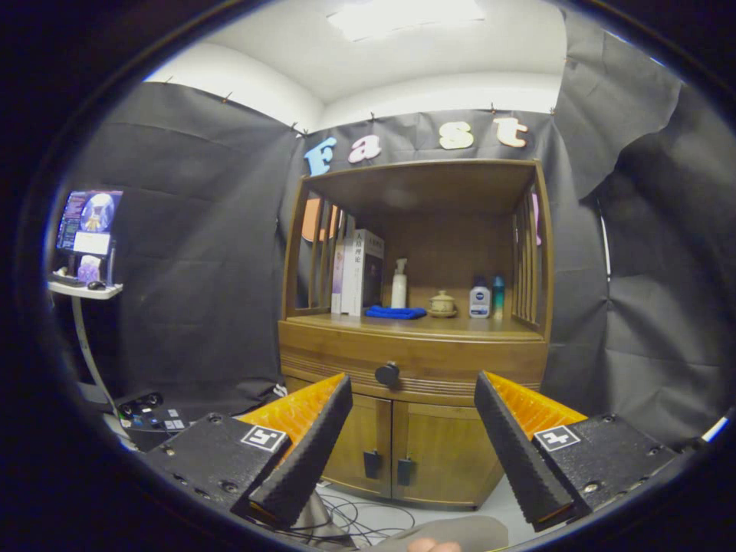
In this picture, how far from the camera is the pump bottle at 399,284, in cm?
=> 75.7 cm
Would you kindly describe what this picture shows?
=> A fisheye view shows two gripper jaws with orange inner parts in front of a wooden piece of furniture holding books, bottles, a blue cloth and a small lidded vessel, with dark sheets hung on the walls around it.
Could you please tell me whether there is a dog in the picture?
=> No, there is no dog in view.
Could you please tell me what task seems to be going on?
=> Possibly opening a cabinet drawer
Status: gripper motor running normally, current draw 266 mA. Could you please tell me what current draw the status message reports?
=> 266 mA
